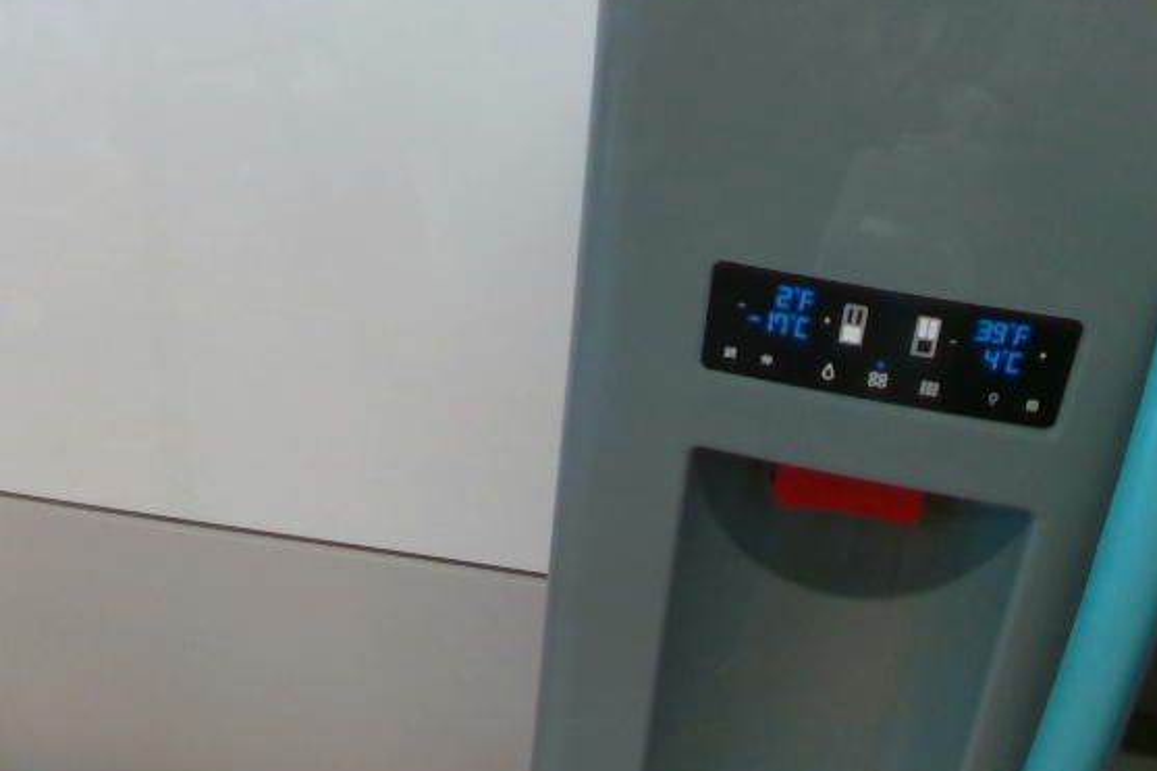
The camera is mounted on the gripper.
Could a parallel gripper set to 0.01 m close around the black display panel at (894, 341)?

No

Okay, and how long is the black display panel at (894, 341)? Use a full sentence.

The span of the black display panel at (894, 341) along its longest direction is 0.082 m.

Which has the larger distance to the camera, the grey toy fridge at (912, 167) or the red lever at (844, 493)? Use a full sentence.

Between the grey toy fridge at (912, 167) and the red lever at (844, 493), the object deeper in the scene is the red lever.

